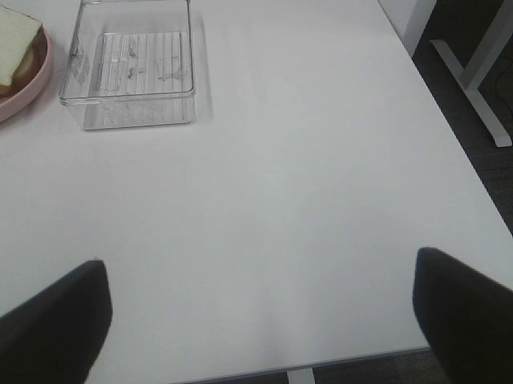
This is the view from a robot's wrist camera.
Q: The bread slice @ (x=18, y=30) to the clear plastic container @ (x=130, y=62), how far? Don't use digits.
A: thirteen centimetres
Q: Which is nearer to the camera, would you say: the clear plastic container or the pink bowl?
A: the pink bowl
